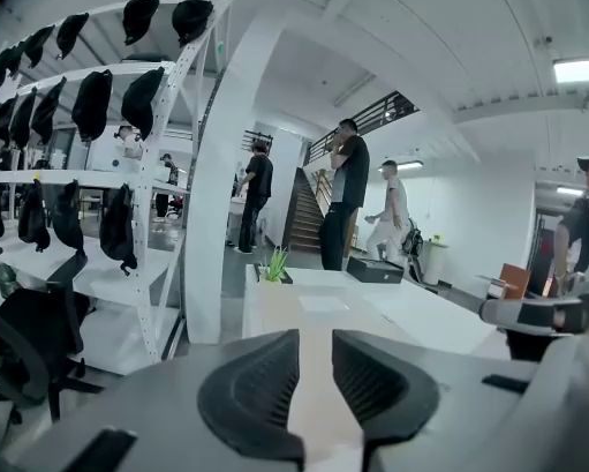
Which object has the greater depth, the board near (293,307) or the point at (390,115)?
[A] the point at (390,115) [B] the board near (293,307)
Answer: A
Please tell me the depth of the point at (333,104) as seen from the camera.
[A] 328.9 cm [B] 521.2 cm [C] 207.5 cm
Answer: B
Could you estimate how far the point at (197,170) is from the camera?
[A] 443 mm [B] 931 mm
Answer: B
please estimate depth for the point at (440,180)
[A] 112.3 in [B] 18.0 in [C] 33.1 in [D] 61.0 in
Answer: A
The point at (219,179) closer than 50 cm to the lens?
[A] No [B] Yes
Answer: A
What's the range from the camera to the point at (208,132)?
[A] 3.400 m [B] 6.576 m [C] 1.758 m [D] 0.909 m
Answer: D
